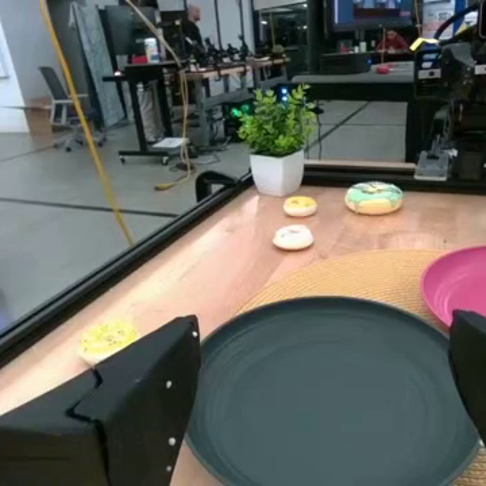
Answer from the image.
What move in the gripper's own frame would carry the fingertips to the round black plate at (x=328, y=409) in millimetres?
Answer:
The round black plate at (x=328, y=409) is 21 mm right, 143 mm down and 138 mm forward.
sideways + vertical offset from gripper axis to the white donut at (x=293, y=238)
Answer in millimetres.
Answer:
In gripper coordinates, pointing the fingers straight at the white donut at (x=293, y=238) calls for a shift of 5 mm right and 118 mm down.
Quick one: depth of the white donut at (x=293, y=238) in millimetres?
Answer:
Estimated at 539 mm.
